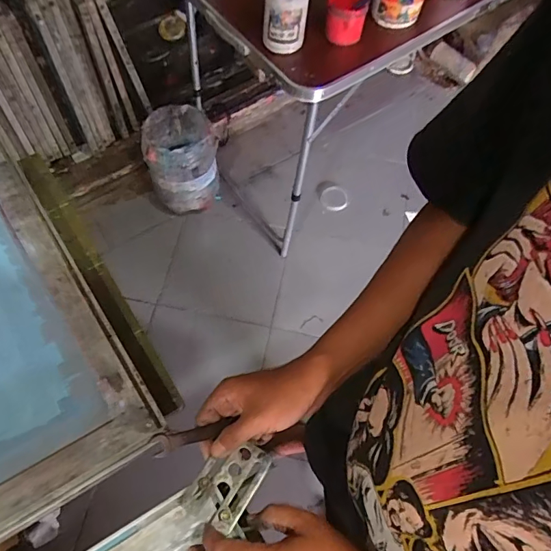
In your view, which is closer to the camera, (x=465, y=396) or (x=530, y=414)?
(x=530, y=414)

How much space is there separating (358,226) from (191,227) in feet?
2.016

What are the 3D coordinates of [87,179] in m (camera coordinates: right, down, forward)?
(-0.722, -0.361, 1.696)

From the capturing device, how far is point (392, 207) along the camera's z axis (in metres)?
1.708

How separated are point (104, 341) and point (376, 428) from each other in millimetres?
277

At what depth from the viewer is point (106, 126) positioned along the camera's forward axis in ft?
5.193

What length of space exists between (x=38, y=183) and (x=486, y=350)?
52.9cm

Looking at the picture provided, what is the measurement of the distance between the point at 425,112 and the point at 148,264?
131.8cm

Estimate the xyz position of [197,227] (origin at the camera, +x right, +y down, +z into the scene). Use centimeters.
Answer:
(-29.5, -17.0, 165.4)

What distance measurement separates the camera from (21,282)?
48.6cm

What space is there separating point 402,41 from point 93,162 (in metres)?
1.113

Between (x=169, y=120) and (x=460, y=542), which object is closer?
(x=460, y=542)

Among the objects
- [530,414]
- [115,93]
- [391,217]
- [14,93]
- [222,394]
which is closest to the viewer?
[530,414]

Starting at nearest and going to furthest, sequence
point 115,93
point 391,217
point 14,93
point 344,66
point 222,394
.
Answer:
point 222,394, point 344,66, point 14,93, point 115,93, point 391,217

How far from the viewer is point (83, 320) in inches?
17.56

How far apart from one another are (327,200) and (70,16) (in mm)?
976

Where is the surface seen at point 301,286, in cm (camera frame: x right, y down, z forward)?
(8.8, 4.6, 157.0)

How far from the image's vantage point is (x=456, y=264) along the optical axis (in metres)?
0.420

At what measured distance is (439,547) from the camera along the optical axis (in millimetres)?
281

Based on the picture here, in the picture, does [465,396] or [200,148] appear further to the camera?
[200,148]

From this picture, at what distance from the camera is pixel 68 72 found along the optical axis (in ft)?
4.449

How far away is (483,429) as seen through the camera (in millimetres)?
259

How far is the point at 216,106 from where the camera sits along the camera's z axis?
1.741 m
